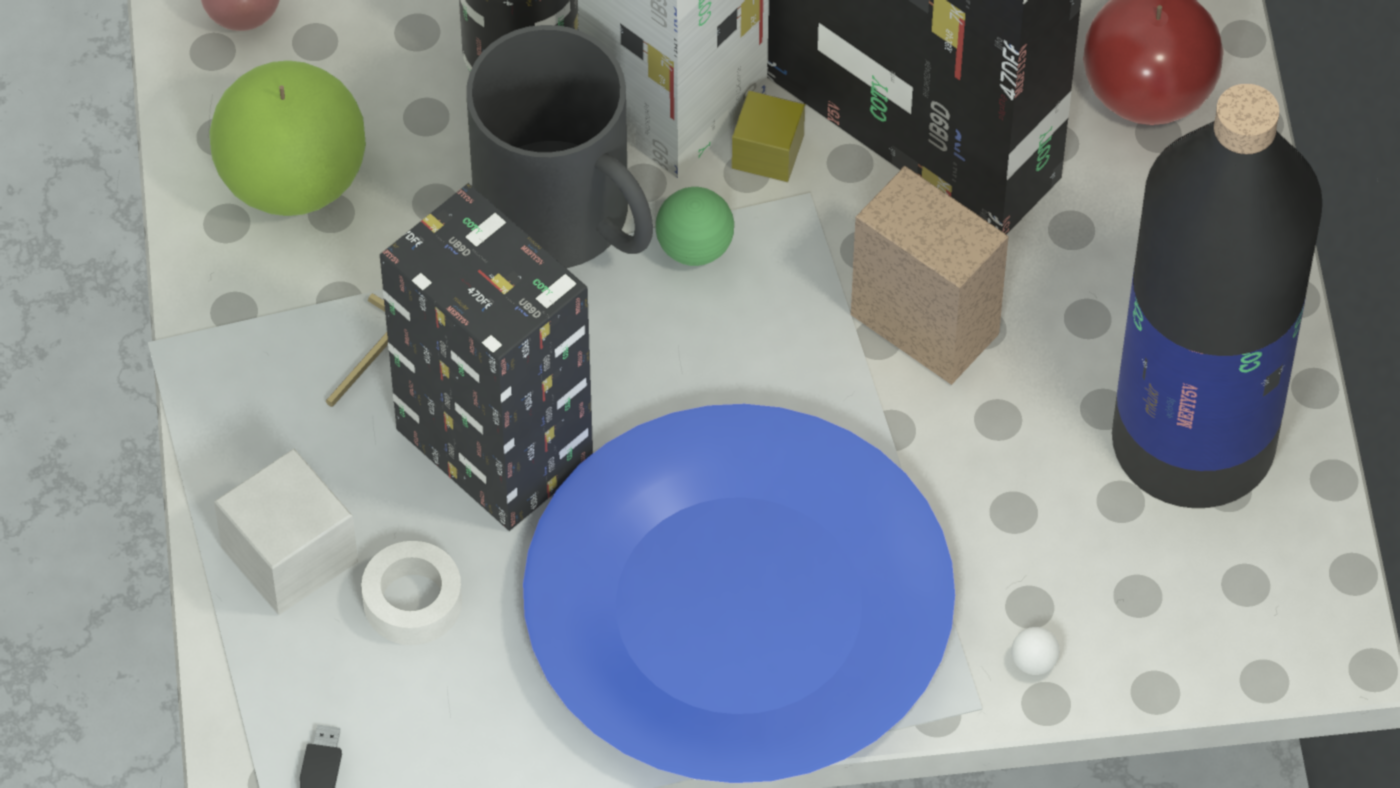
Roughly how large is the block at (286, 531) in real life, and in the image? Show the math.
Real size ≈ 6.9 cm
Opposite edges: (250, 477), (323, 584)
Size in the image = √((323 − 250)² + (584 − 477)²) = 130 px
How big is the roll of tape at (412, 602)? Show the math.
Real size ≈ 5.5 cm
Opposite edges: (412, 541), (412, 644)
Size in the image = 644 − 541 = 103 px
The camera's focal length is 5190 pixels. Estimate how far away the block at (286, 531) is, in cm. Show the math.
Distance from the camera = focal length × real size ÷ size in the image = 5190 × 6.9 ÷ 130 = 275.5 cm
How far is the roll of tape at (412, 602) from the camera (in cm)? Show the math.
Distance from the camera = focal length × real size ÷ size in the image = 5190 × 5.5 ÷ 103 = 277.1 cm
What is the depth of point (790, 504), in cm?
273.1
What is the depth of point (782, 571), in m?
2.711
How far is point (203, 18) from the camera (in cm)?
289.8
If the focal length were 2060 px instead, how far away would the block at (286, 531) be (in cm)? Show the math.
Distance from the camera = focal length × real size ÷ size in the image = 2060 × 6.9 ÷ 130 = 109.3 cm
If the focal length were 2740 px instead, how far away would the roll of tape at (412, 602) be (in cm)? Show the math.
Distance from the camera = focal length × real size ÷ size in the image = 2740 × 5.5 ÷ 103 = 146.3 cm
